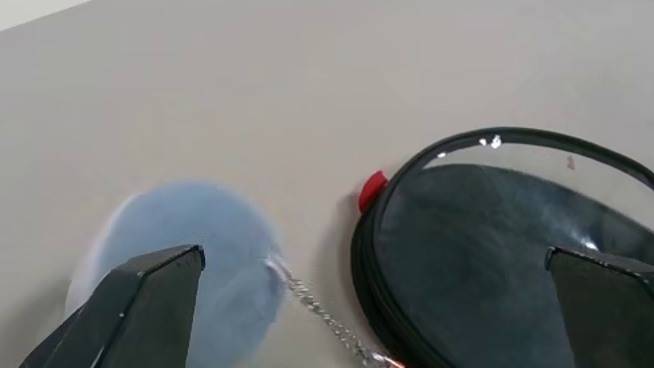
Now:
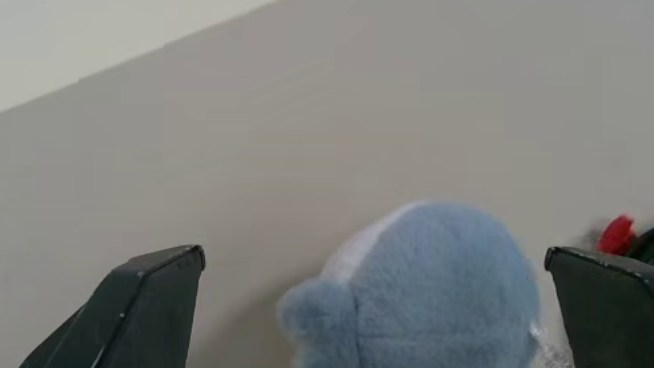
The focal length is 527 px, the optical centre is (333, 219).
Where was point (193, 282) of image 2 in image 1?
on the gripper
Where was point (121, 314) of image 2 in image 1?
on the gripper
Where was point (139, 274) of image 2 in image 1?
on the gripper
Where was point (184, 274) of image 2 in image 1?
on the gripper
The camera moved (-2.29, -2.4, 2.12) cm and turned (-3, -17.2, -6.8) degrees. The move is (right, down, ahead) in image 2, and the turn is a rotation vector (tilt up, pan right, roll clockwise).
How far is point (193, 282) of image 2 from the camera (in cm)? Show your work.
In image 1: it moves with the camera, so can't triangulate
Estimated depth ≈ 10.0 cm
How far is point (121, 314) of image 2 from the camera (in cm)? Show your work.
In image 1: it moves with the camera, so can't triangulate
Estimated depth ≈ 6.8 cm
